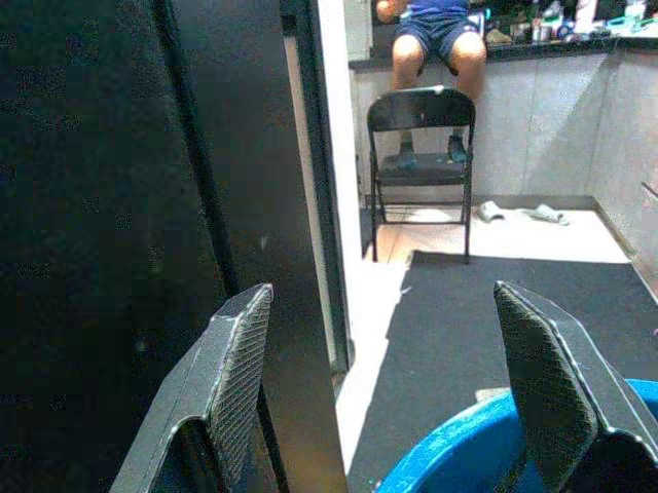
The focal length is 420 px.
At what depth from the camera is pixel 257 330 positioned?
0.10 meters

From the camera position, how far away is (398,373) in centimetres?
114.1

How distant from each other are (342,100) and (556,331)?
994 mm

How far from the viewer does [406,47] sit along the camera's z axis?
61.38 inches

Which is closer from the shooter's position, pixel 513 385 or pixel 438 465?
pixel 513 385

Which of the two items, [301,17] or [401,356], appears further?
[401,356]

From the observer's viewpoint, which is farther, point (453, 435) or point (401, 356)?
point (401, 356)

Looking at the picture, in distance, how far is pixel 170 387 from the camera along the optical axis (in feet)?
0.24

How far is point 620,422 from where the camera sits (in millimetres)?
65

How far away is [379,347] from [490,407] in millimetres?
1032

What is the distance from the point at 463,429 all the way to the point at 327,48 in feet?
2.87

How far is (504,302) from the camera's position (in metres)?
0.10

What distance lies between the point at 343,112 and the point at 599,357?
3.291 ft

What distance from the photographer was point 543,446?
0.266 ft

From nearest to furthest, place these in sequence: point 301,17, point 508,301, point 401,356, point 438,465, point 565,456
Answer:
1. point 565,456
2. point 508,301
3. point 438,465
4. point 301,17
5. point 401,356

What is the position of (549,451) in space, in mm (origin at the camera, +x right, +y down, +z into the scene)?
(41, 39, 79)

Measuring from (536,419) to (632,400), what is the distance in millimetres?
21

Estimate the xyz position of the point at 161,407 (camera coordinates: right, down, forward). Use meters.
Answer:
(-0.029, 0.027, 0.071)

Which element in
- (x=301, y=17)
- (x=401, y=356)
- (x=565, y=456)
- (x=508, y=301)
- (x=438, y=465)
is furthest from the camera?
(x=401, y=356)

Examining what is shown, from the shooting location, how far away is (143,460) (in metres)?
0.06

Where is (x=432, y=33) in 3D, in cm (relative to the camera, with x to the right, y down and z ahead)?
(39.1, -84.2, 165.0)

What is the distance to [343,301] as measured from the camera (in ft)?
3.54
